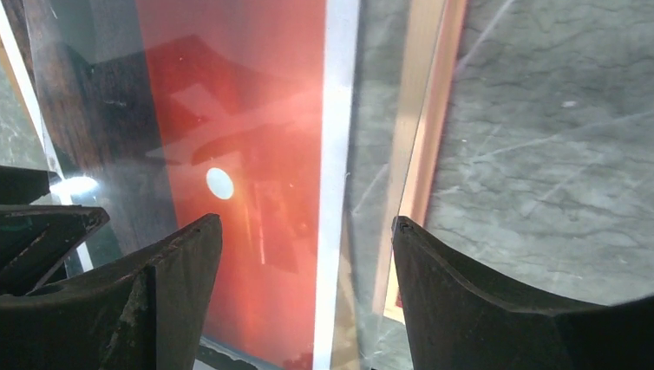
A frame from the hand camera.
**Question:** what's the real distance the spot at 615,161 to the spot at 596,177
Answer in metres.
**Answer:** 0.010 m

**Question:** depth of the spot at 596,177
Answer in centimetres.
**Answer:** 17.8 cm

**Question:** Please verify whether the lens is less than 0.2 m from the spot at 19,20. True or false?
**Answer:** false

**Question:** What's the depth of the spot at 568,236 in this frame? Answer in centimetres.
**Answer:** 19.8 cm

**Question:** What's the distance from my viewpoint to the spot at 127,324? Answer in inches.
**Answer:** 3.0 in

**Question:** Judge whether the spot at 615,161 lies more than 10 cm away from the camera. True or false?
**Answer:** true

